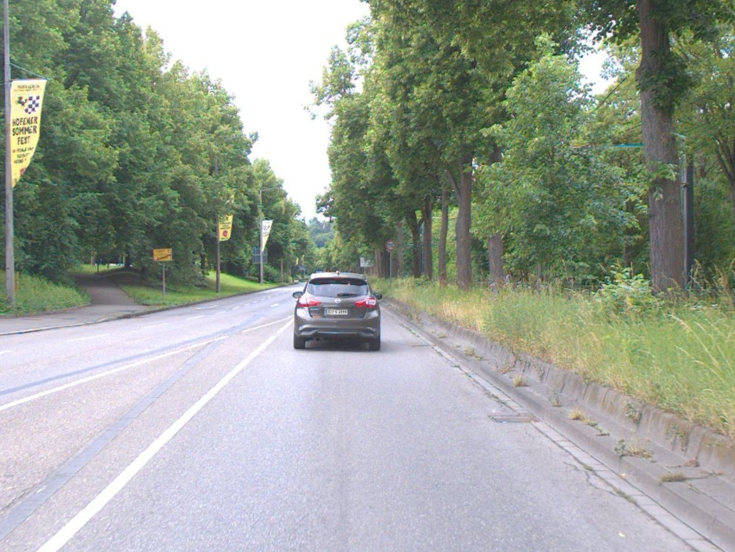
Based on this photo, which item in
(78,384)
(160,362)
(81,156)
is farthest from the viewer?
(81,156)

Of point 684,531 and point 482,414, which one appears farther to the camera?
point 482,414

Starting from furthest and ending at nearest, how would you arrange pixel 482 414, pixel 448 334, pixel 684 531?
pixel 448 334
pixel 482 414
pixel 684 531

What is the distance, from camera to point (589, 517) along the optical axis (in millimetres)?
6571

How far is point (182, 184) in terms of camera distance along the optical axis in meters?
66.4

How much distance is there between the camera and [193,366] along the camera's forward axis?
16821 mm

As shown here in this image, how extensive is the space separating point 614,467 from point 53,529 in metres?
4.40

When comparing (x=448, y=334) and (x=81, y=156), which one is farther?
(x=81, y=156)

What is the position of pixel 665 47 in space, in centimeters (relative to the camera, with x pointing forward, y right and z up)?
(1523, 440, 321)

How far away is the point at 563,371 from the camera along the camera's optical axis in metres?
12.4

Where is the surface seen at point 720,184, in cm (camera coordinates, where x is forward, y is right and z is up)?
(5091, 1740, 429)

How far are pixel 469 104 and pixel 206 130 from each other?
42279mm

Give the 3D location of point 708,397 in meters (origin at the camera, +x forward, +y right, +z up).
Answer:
(7.74, 2.56, -0.87)

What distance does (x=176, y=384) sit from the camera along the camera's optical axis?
1408 cm

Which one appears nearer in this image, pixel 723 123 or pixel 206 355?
pixel 206 355

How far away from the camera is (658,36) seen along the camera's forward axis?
15.2 metres

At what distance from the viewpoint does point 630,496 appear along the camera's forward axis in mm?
7208

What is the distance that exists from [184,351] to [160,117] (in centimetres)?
3739

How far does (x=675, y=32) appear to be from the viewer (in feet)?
49.1

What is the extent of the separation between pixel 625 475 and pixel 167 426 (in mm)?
4641

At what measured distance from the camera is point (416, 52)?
28680 millimetres

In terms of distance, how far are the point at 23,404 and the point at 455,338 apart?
12503 millimetres

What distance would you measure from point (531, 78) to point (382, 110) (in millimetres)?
10697
